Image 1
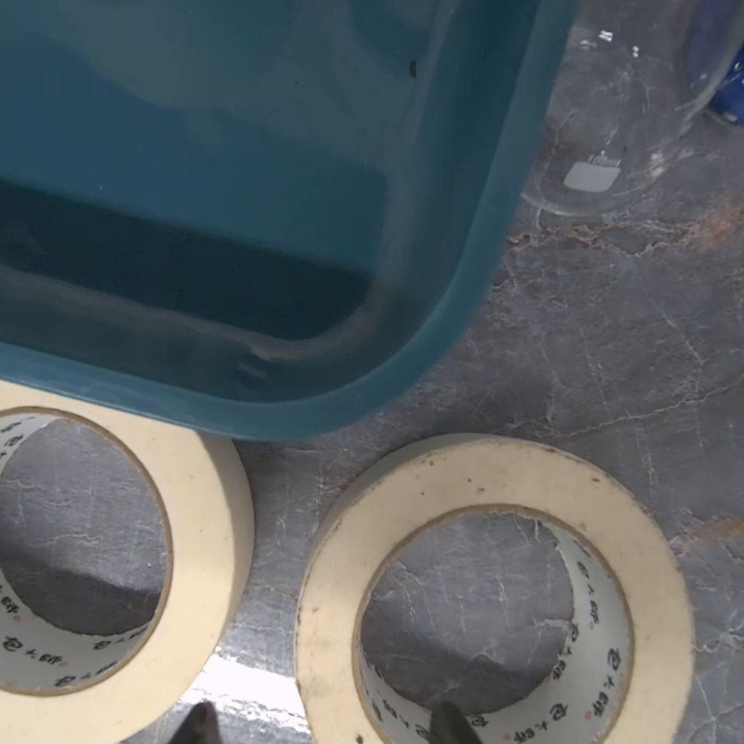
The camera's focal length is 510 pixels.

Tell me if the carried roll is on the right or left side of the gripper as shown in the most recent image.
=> left
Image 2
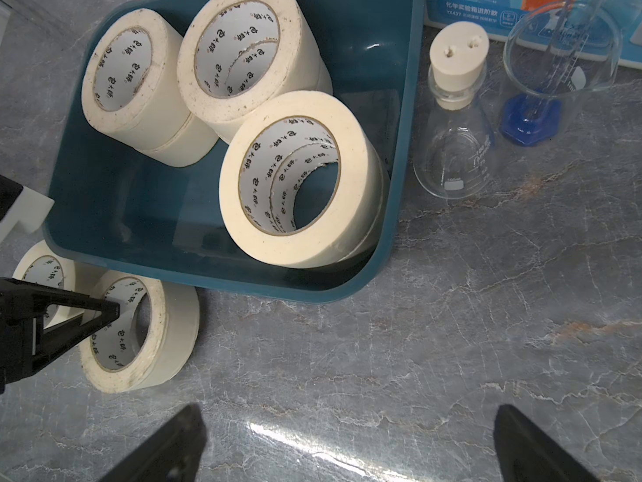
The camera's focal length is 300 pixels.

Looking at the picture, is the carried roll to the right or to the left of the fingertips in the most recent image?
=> left
